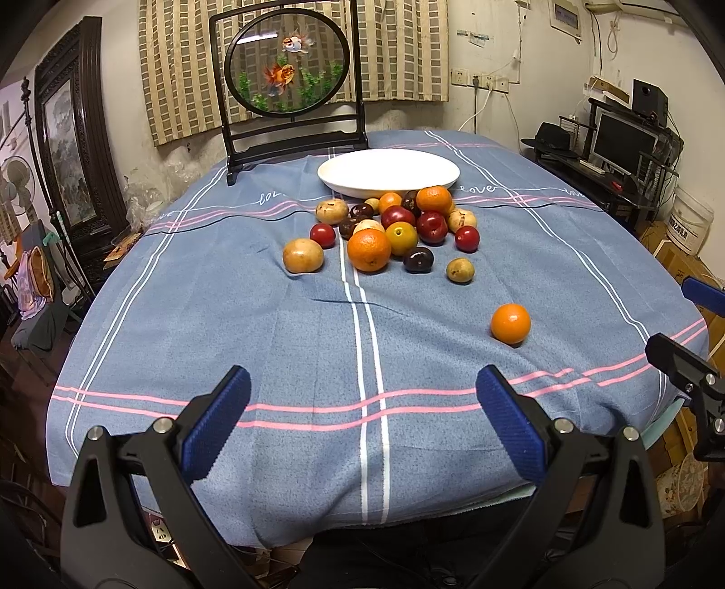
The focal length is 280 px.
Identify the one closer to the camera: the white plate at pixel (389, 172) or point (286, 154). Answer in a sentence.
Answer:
That would be the white plate at pixel (389, 172).
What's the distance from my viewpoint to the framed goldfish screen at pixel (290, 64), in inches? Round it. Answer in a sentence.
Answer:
That's 19in.
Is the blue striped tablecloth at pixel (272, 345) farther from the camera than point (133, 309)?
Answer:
No.
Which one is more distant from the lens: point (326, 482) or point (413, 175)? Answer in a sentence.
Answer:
I'd go with point (413, 175).
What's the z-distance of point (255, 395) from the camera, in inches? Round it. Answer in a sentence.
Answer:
The depth is 7in.
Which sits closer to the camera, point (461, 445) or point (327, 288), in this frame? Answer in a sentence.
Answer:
Point (461, 445) is closest.
